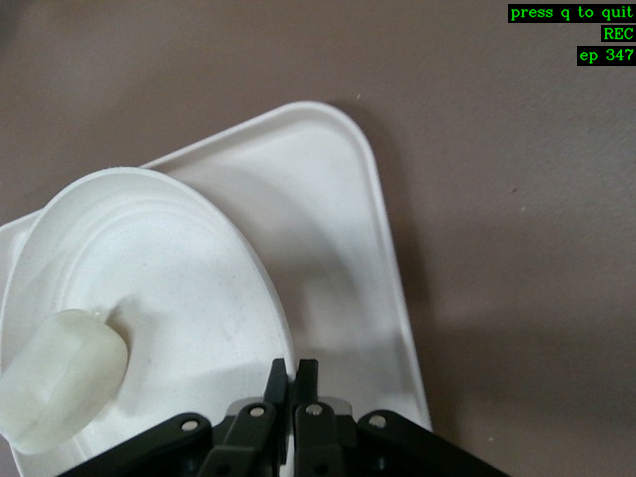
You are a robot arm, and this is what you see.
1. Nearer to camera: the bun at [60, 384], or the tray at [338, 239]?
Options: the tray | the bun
the tray
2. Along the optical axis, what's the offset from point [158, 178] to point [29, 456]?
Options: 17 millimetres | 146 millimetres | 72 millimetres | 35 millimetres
35 millimetres
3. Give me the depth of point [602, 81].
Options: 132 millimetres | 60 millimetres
132 millimetres
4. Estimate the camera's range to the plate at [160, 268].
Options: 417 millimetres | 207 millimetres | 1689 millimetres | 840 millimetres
207 millimetres
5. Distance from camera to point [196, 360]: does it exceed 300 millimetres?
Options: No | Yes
No
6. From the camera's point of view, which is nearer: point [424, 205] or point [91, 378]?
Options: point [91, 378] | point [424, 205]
point [424, 205]
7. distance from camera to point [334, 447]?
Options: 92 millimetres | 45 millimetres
92 millimetres
